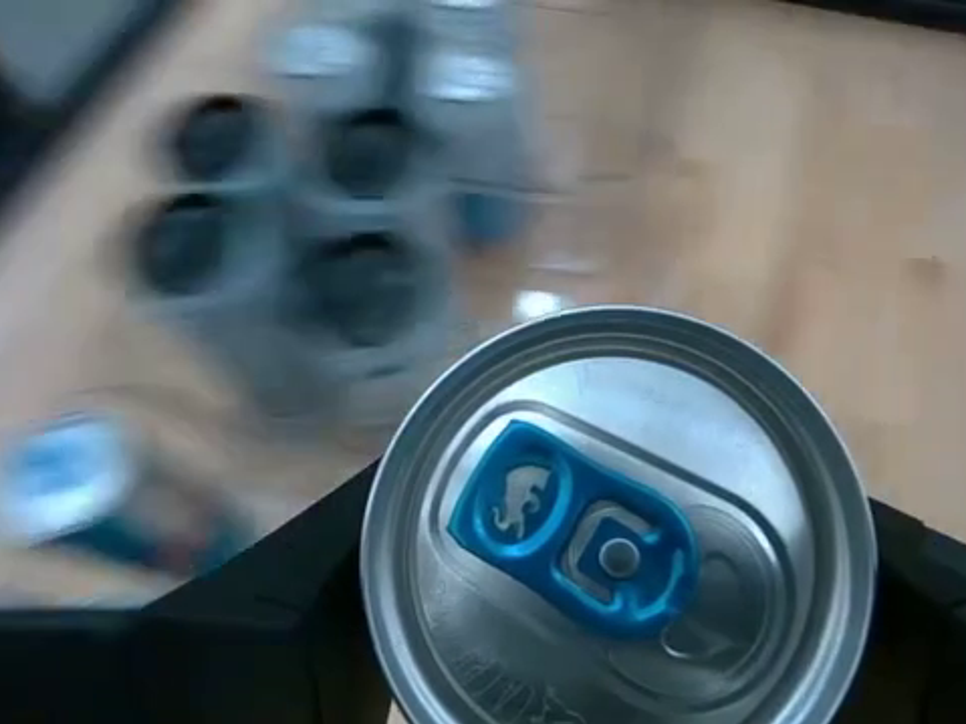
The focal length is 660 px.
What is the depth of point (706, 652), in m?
0.07
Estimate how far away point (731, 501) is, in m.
0.08
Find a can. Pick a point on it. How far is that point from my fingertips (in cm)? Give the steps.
Where the fingertips would meet: at (578, 484), depth ≈ 11.0 cm
Can: at (618, 545), depth ≈ 7.7 cm
Forward = object depth − fingertip depth = 7.7 − 11.0 = -3.3 cm
Right of the fingertips ≈ 0.2 cm
Down from the fingertips ≈ 0.2 cm
Total distance = √(forward² + right² + down²) = √((-3.3)² + 0.2² + 0.2²) = 3.3 cm
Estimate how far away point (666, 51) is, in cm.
54.3
